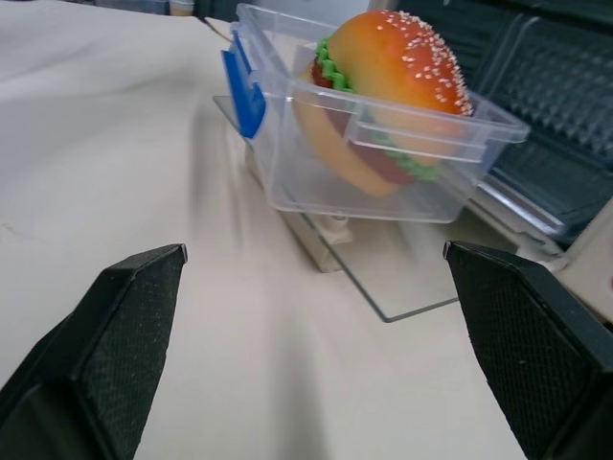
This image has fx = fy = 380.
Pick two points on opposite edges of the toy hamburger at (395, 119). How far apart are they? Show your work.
True size ≈ 9.7 cm
Edge pixels: (335, 32), (435, 178)
Size in pixels = √((435 − 335)² + (178 − 32)²) = 177 px
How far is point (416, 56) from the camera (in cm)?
18.7
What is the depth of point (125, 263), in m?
0.079
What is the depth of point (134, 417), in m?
0.069
